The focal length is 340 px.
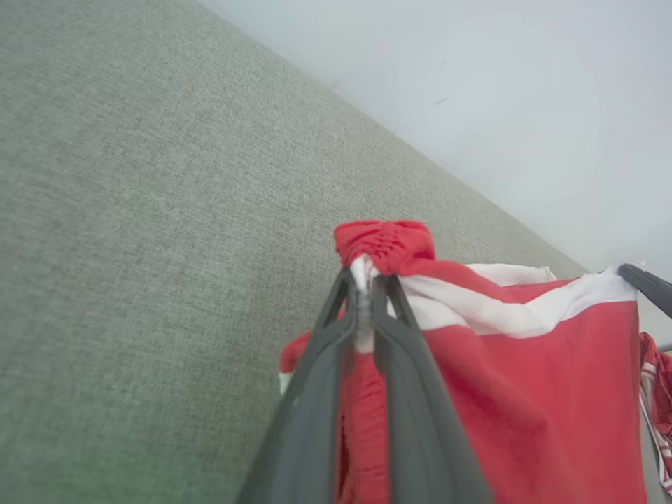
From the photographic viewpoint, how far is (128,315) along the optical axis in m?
0.114

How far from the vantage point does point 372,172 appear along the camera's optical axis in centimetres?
24.9

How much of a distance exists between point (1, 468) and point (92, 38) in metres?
0.174

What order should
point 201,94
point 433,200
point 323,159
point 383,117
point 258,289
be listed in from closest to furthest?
point 258,289
point 201,94
point 323,159
point 433,200
point 383,117

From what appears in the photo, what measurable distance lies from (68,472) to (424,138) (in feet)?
1.624

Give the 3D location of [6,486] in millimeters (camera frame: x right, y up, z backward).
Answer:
(-83, -59, -81)

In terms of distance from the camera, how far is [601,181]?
20.22 inches

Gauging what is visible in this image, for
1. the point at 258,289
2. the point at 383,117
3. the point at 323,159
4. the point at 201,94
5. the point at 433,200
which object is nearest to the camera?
the point at 258,289

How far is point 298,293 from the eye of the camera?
0.507 feet

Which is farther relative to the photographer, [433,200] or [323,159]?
[433,200]

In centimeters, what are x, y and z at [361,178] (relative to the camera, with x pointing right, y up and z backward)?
(1.8, 5.1, -23.5)

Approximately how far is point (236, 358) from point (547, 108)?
500 mm

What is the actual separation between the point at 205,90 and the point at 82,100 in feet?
0.201

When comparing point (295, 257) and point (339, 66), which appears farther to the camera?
point (339, 66)

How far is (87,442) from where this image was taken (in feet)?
0.307

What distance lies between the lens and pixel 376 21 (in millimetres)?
376

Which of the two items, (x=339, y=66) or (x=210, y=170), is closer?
(x=210, y=170)

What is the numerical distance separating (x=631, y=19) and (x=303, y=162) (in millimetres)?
425

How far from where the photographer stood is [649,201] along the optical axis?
53.4 centimetres

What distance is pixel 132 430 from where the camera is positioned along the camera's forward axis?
0.100 m

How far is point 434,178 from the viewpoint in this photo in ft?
1.046

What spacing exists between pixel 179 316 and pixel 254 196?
70 millimetres

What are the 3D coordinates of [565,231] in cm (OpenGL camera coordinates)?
(43.5, 4.0, -60.5)
